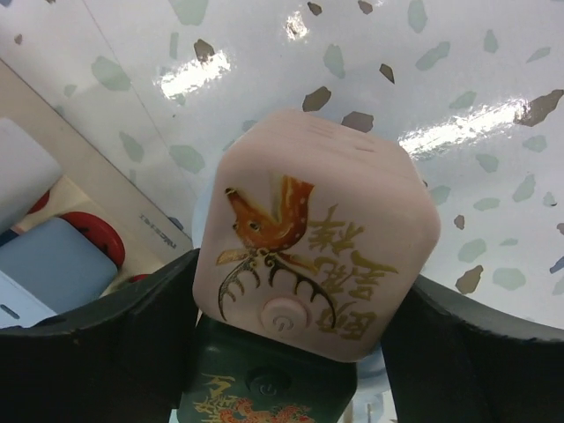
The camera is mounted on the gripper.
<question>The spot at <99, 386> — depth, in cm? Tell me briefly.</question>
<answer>7.0 centimetres, roughly.</answer>
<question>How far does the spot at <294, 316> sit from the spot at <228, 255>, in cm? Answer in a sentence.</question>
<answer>My estimate is 2.4 centimetres.</answer>
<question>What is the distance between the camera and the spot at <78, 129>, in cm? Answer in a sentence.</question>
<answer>It's about 17.3 centimetres away.</answer>
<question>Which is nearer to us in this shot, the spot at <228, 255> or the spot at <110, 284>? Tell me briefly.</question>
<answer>The spot at <228, 255>, it seems.</answer>
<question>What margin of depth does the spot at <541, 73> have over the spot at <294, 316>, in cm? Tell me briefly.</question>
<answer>Looks like 4.6 centimetres.</answer>
